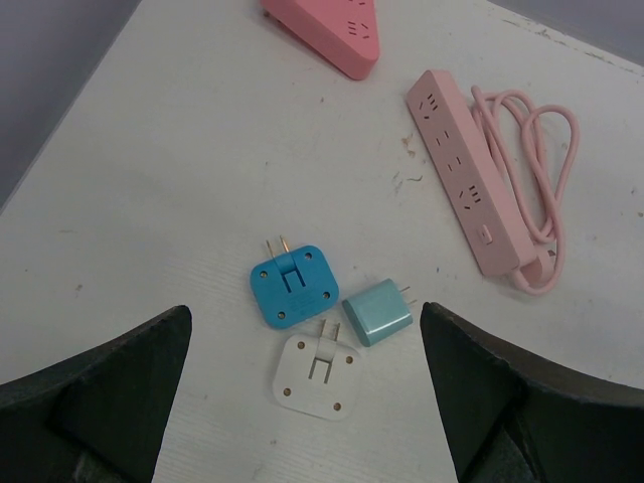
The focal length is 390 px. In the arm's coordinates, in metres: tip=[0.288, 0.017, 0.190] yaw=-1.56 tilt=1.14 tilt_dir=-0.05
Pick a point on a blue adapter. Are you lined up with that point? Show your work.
Blue adapter: at (294, 287)
Where the gripper would land if lowered straight down: (282, 338)
Offset right in the image ≈ 0.007 m
Offset up in the image ≈ 0.039 m
Image right, in the arm's axes = (cos(yaw), sin(yaw)) = (cos(-1.56), sin(-1.56)) = (0.011, -1.000)
Image up, in the arm's axes = (-sin(yaw), cos(yaw)) = (1.000, 0.011)
Move = offset right · image right + offset up · image up = 0.007 · (0.011, -1.000) + 0.039 · (1.000, 0.011) = (0.039, -0.007) m
Goal = tip + move = (0.288, 0.017) + (0.039, -0.007) = (0.327, 0.010) m
Length of the move = √(0.039² + (-0.007)²) = 0.040 m
Lined up (within 0.02 m)? 0.040 ≥ 0.02, so no
